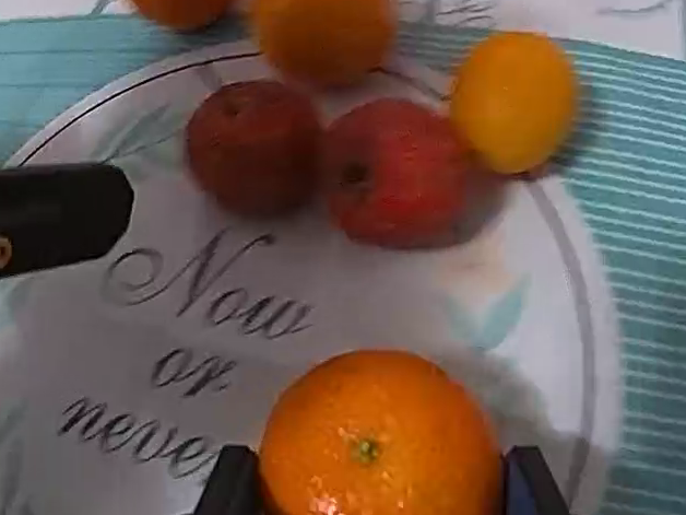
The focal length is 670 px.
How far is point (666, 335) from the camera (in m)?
0.141
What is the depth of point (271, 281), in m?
0.162
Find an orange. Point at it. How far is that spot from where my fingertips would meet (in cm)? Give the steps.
Where the fingertips would meet: pixel (385, 471), depth ~ 12.9 cm
Orange: pixel (377, 469), depth ~ 10.1 cm
Forward = object depth - fingertip depth = 10.1 - 12.9 = -2.8 cm
Right of the fingertips ~ -0.1 cm
Down from the fingertips ~ -0.8 cm
Distance = sqrt(forward**2 + right**2 + down**2) = sqrt((-2.8)**2 + (-0.1)**2 + (-0.8)**2) = 2.9 cm
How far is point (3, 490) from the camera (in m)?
0.149
